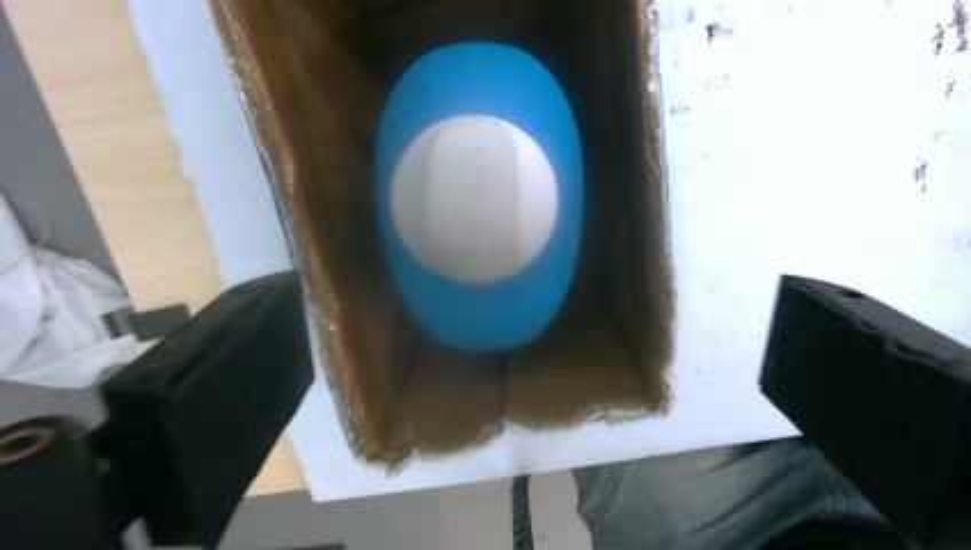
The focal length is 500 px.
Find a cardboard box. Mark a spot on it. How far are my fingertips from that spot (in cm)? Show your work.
Where the fingertips would meet: at (528, 308), depth ≈ 11.4 cm
Cardboard box: at (429, 397), depth ≈ 17.6 cm
Forward = object depth − fingertip depth = 17.6 − 11.4 = 6.2 cm
Right of the fingertips ≈ -3.0 cm
Down from the fingertips ≈ 3.6 cm
Straight-line distance = √(forward² + right² + down²) = √(6.2² + (-3.0)² + 3.6²) = 7.8 cm
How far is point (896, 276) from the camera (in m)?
0.29
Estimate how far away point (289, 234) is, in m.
0.14
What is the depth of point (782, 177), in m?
0.28
